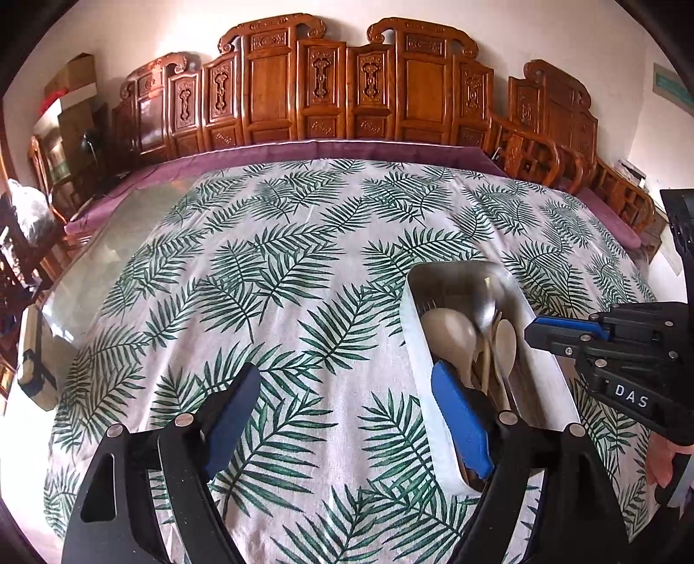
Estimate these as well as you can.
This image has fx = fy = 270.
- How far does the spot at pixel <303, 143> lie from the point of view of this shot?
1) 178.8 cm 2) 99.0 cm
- 2
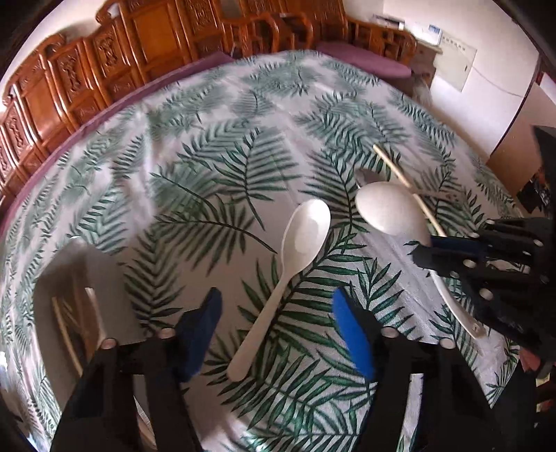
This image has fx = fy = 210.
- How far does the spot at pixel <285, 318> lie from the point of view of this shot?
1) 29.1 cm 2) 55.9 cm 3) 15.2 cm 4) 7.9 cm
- 3
